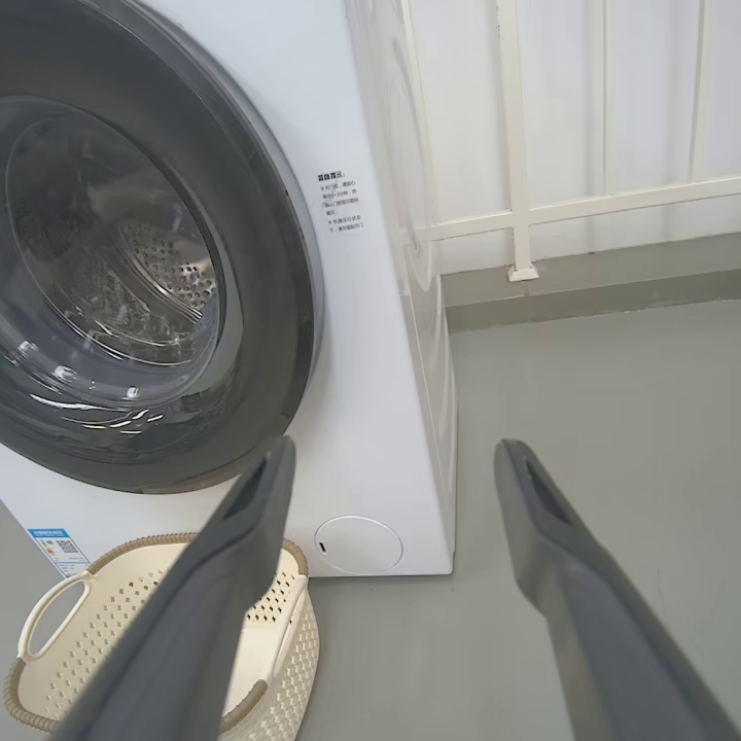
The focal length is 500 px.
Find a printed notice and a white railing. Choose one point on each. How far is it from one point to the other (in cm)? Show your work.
Printed notice: at (341, 199), depth ≈ 39.5 cm
White railing: at (524, 214), depth ≈ 114.1 cm
Gap in the image plane ≈ 42.0 cm
Depth gap = 114.1 - 39.5 = 74.6 cm
Total distance = √(gap in the image plane² + depth gap²) = √(42.0² + 74.6²) = 85.6 cm
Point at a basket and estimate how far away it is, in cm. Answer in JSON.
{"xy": [277, 657], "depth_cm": 42.8}
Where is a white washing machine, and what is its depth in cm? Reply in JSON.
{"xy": [103, 181], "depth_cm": 45.4}
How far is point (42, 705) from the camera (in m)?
0.475
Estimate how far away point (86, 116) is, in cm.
38.5
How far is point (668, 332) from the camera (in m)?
1.040
